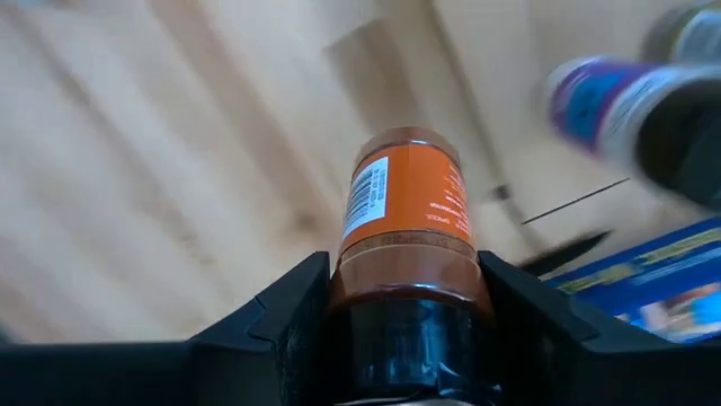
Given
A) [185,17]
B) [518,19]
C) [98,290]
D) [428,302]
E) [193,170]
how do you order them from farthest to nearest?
[98,290] → [193,170] → [185,17] → [518,19] → [428,302]

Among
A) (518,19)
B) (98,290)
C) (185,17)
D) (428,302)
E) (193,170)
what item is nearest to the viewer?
(428,302)

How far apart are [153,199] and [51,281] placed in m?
0.14

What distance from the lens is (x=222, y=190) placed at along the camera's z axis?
0.29m

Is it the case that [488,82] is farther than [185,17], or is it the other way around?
[185,17]

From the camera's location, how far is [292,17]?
0.24 metres

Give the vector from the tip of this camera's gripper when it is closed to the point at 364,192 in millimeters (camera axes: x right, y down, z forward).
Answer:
(-12, -22, 3)

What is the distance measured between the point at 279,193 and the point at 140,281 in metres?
0.16

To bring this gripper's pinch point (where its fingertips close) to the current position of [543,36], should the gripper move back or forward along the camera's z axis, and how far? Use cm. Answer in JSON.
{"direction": "forward", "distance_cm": 9.3}

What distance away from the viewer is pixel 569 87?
0.19m

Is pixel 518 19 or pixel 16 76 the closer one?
pixel 518 19

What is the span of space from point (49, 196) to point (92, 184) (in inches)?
1.58

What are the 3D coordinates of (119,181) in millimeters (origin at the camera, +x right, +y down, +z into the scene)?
(-195, -18, 284)

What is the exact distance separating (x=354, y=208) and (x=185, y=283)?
0.903 feet

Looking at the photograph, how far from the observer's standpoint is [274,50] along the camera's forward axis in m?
0.24

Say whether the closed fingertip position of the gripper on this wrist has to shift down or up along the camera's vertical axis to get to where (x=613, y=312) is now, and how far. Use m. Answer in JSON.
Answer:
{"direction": "down", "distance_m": 0.063}

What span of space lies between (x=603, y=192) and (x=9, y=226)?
19.10 inches

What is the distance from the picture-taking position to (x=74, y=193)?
0.29 meters

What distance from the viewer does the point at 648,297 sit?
0.27m

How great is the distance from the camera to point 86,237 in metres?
0.30

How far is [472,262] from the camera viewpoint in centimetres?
8.9

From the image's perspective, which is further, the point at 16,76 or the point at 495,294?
the point at 16,76

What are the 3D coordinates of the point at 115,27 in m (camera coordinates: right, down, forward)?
(-0.167, -0.117, 0.238)

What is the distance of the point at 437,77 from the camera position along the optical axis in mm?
251

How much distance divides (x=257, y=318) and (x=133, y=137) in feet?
0.87

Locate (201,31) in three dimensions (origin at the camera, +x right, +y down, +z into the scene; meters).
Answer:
(-0.110, -0.115, 0.239)

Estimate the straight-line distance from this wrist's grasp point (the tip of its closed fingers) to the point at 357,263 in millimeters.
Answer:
25
